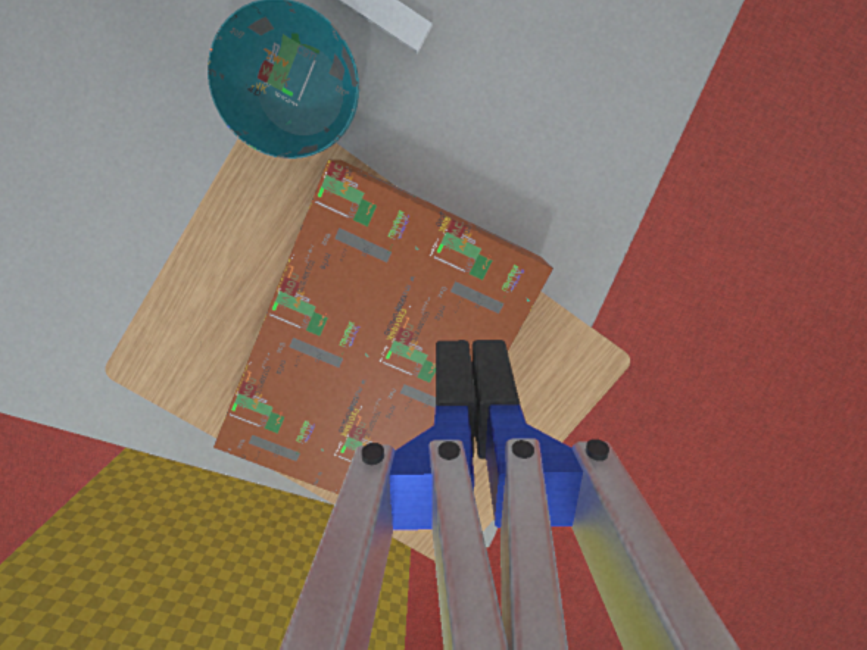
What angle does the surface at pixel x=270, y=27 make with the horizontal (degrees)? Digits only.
61

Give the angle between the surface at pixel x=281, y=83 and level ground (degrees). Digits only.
0

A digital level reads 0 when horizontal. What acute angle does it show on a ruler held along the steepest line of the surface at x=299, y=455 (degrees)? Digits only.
0

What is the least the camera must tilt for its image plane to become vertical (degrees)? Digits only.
71

